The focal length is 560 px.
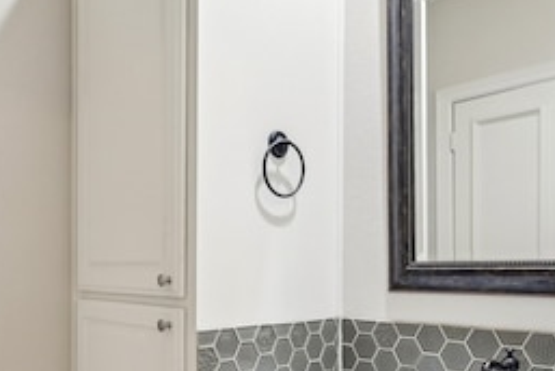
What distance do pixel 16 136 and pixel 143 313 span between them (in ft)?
2.18

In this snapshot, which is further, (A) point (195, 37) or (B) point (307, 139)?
(B) point (307, 139)

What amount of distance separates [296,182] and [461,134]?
1.39 ft

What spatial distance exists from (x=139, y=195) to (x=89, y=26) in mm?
579

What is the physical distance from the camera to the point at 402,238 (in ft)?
4.94

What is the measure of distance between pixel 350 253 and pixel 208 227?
51 cm

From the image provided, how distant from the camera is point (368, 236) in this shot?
5.22ft

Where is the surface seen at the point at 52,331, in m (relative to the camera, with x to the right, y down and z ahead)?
(-0.67, 0.44, 1.58)

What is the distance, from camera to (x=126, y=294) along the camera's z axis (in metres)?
1.41

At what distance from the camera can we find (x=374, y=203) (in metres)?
1.59

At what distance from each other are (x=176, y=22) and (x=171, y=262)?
0.55 meters

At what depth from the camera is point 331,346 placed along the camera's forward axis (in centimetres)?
156

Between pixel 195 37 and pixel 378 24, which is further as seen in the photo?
pixel 378 24

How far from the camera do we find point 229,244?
4.33 ft

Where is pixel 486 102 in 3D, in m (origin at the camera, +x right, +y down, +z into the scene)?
(0.50, -0.19, 1.44)

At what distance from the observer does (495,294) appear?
1.35m

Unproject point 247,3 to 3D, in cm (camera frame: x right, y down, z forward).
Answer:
(-8, -43, 144)

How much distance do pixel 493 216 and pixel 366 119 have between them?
451 millimetres

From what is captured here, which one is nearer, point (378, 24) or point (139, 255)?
point (139, 255)

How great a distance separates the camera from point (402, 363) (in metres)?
1.46

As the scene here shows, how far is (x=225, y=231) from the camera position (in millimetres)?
1312
